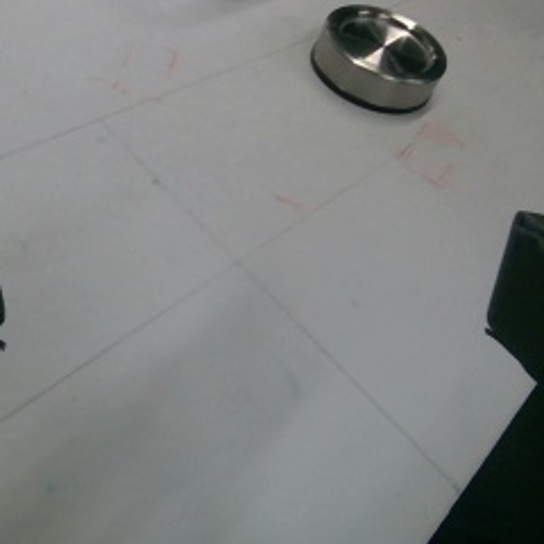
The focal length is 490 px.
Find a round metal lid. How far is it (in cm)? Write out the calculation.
Location: (379, 55)
Edges: (322, 31), (434, 86)
Size in pixels = √((434 − 322)² + (86 − 31)²) = 125 px
True size ≈ 6.6 cm
Distance = focal length × true size / size in pixels = 490 × 6.6 / 125 = 25.9 cm
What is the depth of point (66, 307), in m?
0.165
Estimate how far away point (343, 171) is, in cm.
23.2
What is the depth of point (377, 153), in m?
0.245
